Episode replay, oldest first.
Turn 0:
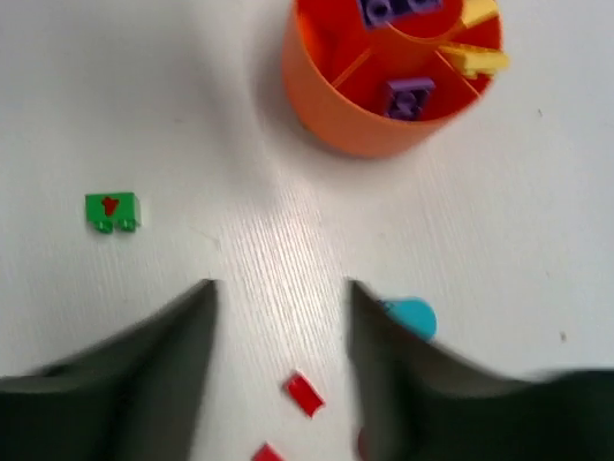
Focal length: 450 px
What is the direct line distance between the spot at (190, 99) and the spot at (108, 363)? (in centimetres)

A string stretched from the spot at (190, 99) to the spot at (108, 363) would measure 31.6 cm.

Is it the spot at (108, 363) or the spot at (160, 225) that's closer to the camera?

The spot at (108, 363) and the spot at (160, 225) differ in depth, and the closer of them is the spot at (108, 363).

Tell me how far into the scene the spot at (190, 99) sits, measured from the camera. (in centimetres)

In this image, the depth of the spot at (190, 99) is roughly 36.1 cm.

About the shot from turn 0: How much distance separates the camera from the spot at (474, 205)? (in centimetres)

The spot at (474, 205) appears at a camera distance of 40.0 cm.

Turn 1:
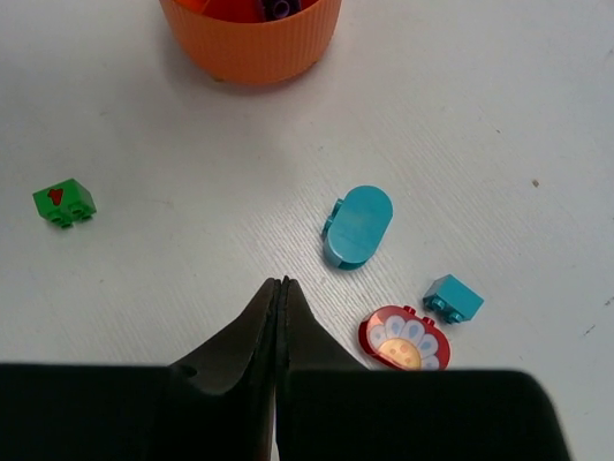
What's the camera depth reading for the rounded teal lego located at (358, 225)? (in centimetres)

The picture puts the rounded teal lego located at (358, 225) at a depth of 33.8 cm.

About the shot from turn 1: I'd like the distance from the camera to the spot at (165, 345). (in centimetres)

In camera coordinates, the spot at (165, 345) has a depth of 33.7 cm.

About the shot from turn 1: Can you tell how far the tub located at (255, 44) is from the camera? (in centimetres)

Seen from the camera, the tub located at (255, 44) lies at a depth of 32.3 cm.

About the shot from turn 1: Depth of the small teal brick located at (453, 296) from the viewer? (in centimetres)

The distance from the camera to the small teal brick located at (453, 296) is 32.9 cm.

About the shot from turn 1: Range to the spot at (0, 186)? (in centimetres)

Along the camera's viewing axis, the spot at (0, 186) is 36.3 cm out.

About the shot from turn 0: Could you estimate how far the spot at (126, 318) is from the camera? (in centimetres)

The range from the camera to the spot at (126, 318) is 32.4 cm.

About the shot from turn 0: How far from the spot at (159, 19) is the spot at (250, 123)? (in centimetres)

The spot at (159, 19) lies at a distance from the spot at (250, 123) of about 11.3 cm.

